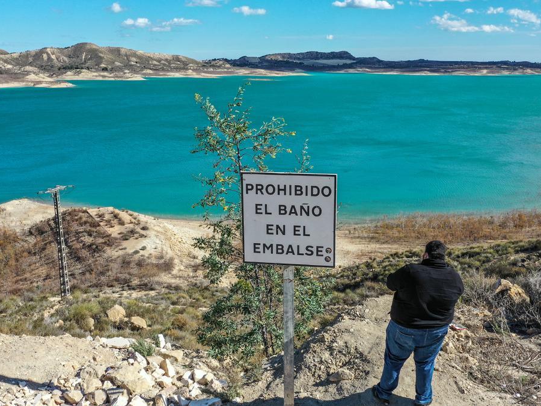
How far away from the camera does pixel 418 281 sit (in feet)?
13.4

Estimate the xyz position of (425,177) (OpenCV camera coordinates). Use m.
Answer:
(12.38, -2.07, 38.21)

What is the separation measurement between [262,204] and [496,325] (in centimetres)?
447

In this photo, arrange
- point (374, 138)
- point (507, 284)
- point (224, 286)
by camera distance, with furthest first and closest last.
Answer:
point (374, 138) → point (224, 286) → point (507, 284)

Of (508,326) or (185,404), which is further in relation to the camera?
(508,326)

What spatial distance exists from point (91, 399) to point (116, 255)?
16.1 metres

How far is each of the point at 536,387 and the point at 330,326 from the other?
8.46 ft

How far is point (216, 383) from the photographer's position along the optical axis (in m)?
5.13

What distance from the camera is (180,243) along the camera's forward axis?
872 inches

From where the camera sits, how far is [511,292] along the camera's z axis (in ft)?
24.9

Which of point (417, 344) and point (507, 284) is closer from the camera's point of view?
point (417, 344)

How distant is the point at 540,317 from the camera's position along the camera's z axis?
7.09m

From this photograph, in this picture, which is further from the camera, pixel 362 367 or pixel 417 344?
pixel 362 367

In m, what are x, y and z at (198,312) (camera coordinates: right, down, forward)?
(-1.87, 2.85, 12.55)

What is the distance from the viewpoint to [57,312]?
38.2 feet

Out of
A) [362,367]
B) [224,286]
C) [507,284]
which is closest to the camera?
[362,367]

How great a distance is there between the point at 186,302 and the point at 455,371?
987cm

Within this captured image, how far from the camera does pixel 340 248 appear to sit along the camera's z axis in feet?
69.7

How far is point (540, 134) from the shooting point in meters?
57.2

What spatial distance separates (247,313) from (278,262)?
3.38m

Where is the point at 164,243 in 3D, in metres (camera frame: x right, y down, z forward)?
(-4.72, 1.79, 21.50)

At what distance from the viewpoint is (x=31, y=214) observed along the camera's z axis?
27100 mm

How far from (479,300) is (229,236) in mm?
4134
